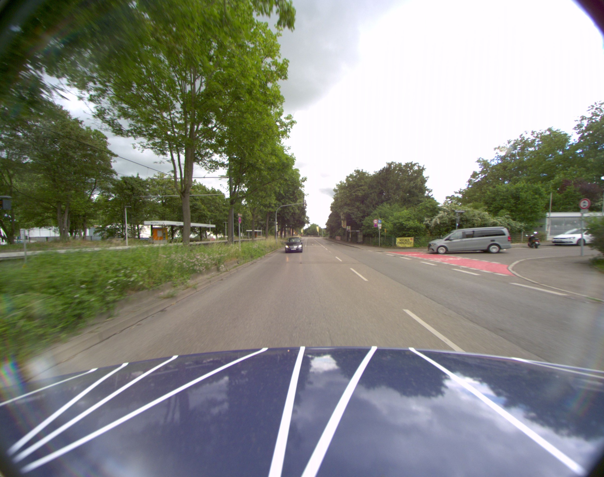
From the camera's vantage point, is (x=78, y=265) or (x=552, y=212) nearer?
(x=78, y=265)

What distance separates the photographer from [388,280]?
8.40 m

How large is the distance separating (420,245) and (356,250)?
23.6 feet

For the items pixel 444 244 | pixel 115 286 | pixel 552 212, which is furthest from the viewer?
pixel 552 212

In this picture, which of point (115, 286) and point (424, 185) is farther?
point (424, 185)

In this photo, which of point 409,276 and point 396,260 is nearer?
point 409,276

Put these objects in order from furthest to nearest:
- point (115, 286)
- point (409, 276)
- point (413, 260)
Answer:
point (413, 260) → point (409, 276) → point (115, 286)

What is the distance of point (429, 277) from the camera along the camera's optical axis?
9.01m

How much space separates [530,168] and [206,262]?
57.7 metres

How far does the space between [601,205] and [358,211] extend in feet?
86.7

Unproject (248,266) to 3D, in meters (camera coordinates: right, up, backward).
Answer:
(-3.21, -1.51, -12.34)

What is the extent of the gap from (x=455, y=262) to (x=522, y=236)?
45.4 ft

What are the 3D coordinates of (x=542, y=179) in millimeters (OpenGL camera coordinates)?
(44147, 11310, -39117)

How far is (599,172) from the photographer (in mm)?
29742

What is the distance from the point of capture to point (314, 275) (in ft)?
31.4

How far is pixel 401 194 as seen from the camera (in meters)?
33.3

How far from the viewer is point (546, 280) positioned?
8.20m

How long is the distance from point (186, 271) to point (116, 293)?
107 inches

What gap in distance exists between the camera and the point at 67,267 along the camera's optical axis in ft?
15.4

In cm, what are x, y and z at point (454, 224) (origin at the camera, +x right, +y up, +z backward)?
(1502, 160, -2108)

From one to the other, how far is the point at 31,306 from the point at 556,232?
35.3m

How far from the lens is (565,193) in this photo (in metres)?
23.6

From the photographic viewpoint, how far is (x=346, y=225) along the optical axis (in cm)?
5060
